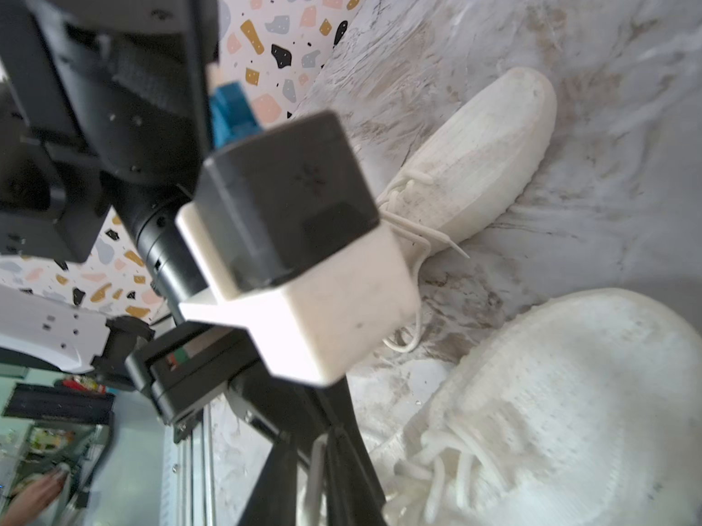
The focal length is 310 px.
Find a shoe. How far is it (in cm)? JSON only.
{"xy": [468, 171], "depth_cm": 20.2}
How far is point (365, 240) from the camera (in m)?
0.062
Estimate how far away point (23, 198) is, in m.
0.132
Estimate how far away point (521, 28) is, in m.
0.253
